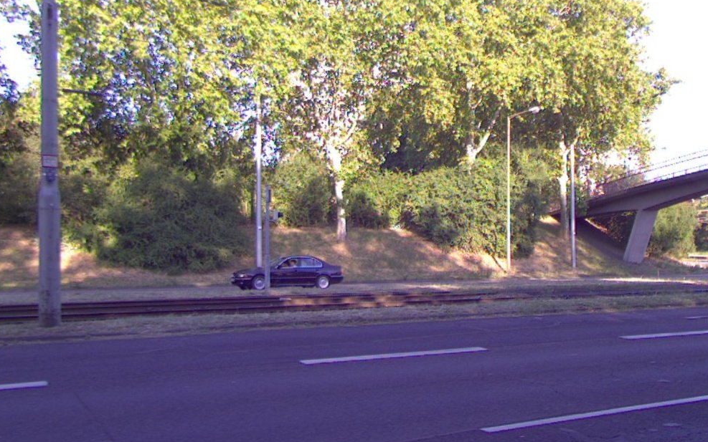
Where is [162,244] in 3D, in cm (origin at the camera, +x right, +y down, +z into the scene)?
(-970, 117, 3679)

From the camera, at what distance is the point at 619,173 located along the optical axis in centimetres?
6065

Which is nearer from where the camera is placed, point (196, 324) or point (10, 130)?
point (196, 324)

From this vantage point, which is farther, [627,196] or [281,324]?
[627,196]

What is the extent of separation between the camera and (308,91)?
1810 inches

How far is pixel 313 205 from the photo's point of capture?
4730 centimetres

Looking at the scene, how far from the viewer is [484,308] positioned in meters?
14.0

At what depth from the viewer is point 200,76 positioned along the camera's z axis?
3424cm

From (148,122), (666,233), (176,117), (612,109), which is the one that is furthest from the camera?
(666,233)

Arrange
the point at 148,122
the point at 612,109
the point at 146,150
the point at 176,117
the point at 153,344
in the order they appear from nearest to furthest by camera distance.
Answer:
the point at 153,344, the point at 176,117, the point at 146,150, the point at 148,122, the point at 612,109

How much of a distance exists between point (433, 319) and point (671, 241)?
186 ft

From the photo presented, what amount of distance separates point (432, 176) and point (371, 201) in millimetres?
4781

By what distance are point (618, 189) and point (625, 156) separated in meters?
8.87

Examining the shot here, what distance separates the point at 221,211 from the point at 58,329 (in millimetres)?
27686

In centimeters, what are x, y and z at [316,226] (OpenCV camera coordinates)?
(-226, 31, 4463)

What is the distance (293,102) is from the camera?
166ft

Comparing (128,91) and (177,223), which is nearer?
(177,223)

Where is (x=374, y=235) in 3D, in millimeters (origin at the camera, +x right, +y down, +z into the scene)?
(1328, 875, 45273)

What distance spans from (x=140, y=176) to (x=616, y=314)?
29.4 metres

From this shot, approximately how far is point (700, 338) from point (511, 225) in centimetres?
3860

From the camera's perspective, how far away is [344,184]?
146ft

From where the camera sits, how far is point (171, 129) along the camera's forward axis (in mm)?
39435

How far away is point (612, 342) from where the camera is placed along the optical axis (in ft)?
31.8
